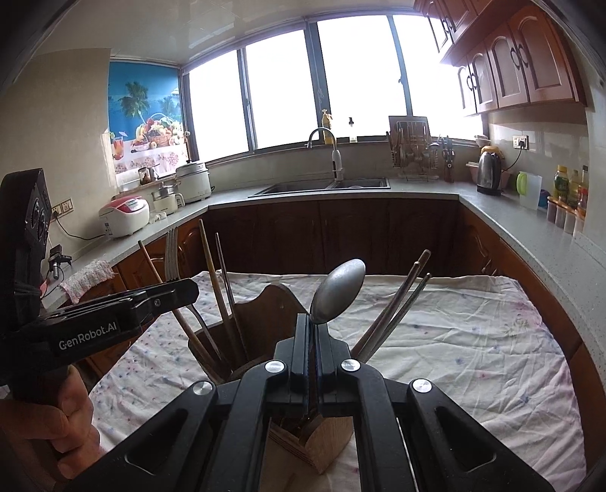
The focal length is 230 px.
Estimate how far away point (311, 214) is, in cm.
120.2
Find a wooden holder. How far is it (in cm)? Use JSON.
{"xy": [268, 318], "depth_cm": 19.2}
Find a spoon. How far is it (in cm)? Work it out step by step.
Location: (337, 291)
Edges: (312, 322), (362, 261)
Size in the image = √((362 - 312)² + (322 - 261)²) = 79 px
Physical size ≈ 3.9 cm
Distance = focal length × physical size / size in the image = 230 × 3.9 / 79 = 11.4 cm
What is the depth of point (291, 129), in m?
1.72
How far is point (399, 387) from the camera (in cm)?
6.9
